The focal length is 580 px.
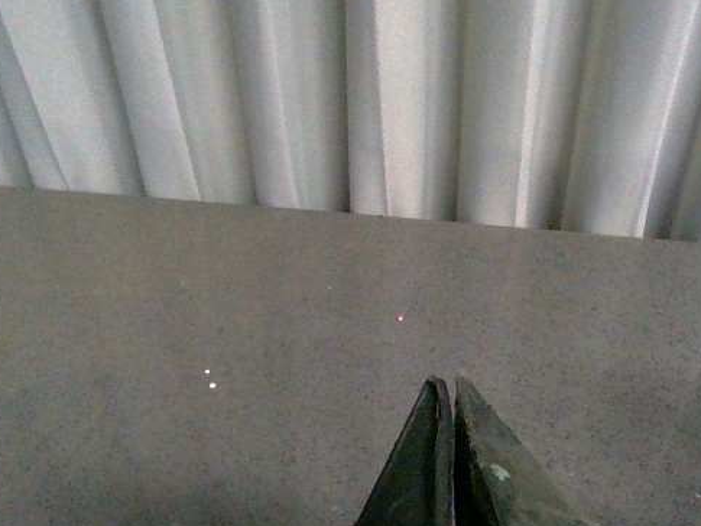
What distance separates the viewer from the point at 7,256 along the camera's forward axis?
66.9 cm

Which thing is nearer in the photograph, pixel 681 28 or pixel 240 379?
pixel 240 379

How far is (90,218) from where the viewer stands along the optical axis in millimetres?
753

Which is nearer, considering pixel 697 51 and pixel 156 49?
pixel 697 51

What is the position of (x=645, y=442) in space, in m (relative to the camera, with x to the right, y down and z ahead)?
(0.211, 0.129, 0.394)

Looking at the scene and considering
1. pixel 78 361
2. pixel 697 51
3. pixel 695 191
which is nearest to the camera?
pixel 78 361

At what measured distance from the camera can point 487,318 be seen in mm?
535

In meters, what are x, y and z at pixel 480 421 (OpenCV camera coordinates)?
(0.019, 0.023, 0.083)

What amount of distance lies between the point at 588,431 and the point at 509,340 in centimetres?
11.7

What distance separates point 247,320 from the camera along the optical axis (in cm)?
54.7

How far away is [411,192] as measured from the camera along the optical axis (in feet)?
2.308

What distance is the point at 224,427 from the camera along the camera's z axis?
16.90 inches

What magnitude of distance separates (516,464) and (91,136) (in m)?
0.789

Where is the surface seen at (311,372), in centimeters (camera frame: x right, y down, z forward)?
(-3.2, 9.0, 47.8)

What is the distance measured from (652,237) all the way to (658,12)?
0.897 ft

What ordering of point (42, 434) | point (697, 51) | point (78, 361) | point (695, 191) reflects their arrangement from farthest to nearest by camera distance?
point (695, 191) > point (697, 51) > point (78, 361) > point (42, 434)

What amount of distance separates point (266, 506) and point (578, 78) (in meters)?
0.523

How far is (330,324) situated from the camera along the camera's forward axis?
53.7 cm

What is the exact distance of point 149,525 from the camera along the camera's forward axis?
36.0cm

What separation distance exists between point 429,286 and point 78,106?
487 millimetres

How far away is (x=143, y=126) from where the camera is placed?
71.7 cm

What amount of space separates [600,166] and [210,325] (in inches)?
17.65

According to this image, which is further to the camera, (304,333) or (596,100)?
(596,100)
